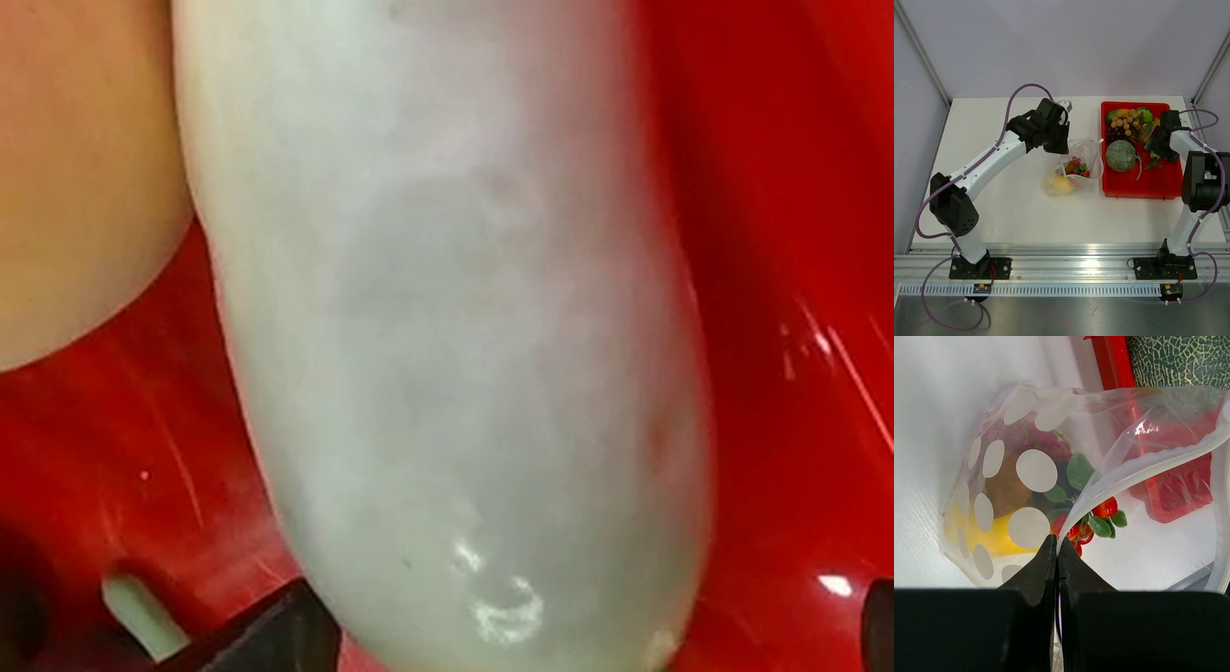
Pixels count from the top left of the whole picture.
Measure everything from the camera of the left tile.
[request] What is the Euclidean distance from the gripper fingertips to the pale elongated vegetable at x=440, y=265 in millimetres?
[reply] 60 mm
